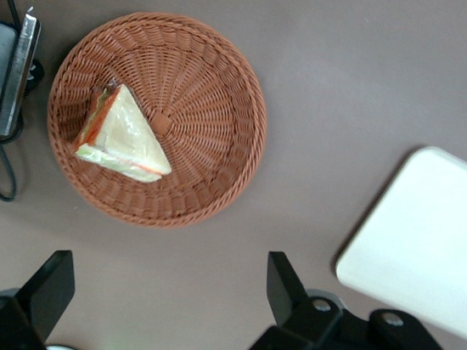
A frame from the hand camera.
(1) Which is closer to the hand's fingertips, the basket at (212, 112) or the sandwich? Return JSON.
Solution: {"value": "sandwich"}
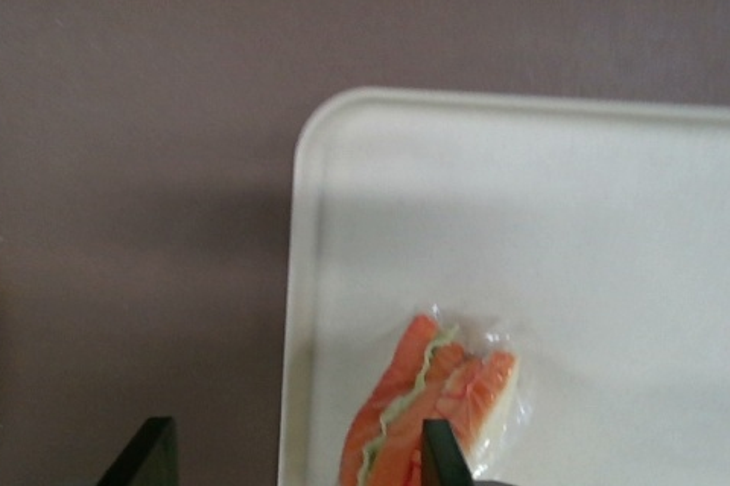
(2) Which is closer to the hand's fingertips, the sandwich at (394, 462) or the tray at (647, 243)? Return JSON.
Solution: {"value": "sandwich"}
